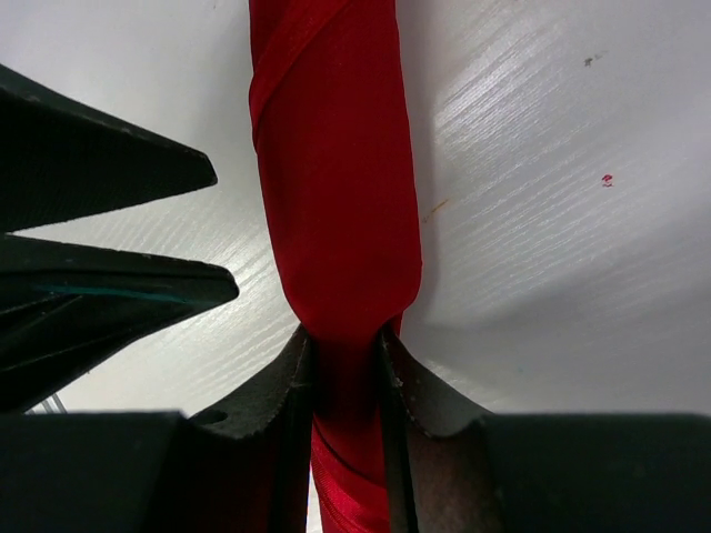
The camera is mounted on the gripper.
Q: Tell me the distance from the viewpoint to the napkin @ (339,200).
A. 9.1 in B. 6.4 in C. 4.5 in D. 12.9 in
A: C. 4.5 in
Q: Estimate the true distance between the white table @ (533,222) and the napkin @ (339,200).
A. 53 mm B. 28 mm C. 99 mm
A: A. 53 mm
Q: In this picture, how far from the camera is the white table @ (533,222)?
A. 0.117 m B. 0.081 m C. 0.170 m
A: A. 0.117 m
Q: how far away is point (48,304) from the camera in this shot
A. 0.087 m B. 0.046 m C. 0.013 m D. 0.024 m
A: A. 0.087 m
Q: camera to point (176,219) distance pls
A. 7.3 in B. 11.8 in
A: A. 7.3 in
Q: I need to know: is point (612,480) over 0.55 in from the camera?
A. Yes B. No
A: A. Yes
